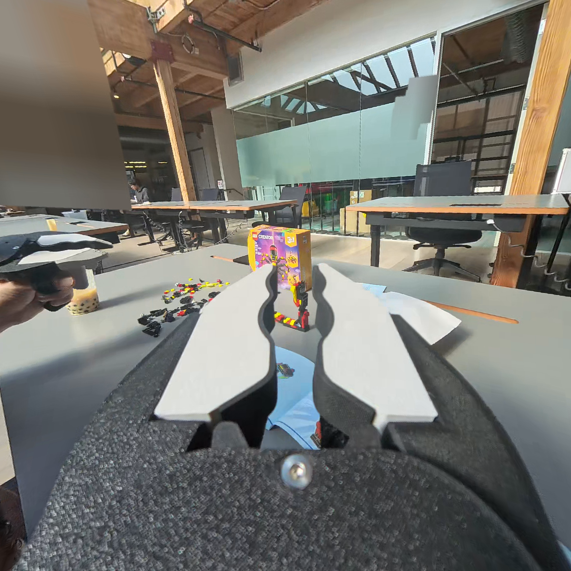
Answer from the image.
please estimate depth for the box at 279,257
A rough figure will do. 63 cm.
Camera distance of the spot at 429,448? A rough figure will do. 6 cm.
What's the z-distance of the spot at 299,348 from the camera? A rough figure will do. 42 cm.
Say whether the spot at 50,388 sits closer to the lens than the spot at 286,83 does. Yes.
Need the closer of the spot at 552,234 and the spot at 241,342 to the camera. The spot at 241,342.
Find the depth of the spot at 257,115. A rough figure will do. 504 cm.
